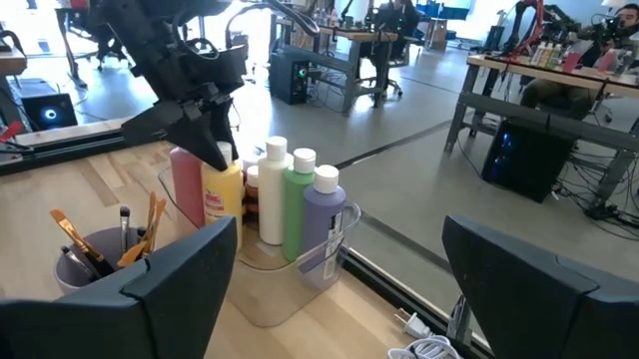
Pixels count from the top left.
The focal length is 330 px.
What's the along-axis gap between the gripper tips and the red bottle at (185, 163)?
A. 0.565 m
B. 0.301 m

B. 0.301 m

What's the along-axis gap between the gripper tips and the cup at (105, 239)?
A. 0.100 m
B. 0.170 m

B. 0.170 m

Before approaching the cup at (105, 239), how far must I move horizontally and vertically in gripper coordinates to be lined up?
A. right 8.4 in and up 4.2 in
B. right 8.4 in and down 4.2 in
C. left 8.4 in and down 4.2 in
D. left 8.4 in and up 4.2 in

C. left 8.4 in and down 4.2 in

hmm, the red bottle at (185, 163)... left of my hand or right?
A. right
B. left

B. left

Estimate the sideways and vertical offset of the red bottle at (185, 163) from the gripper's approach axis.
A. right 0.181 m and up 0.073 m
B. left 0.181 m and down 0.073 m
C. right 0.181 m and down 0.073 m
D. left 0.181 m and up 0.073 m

B. left 0.181 m and down 0.073 m

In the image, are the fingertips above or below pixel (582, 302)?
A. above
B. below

A. above

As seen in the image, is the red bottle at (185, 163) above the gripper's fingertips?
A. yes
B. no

A. yes

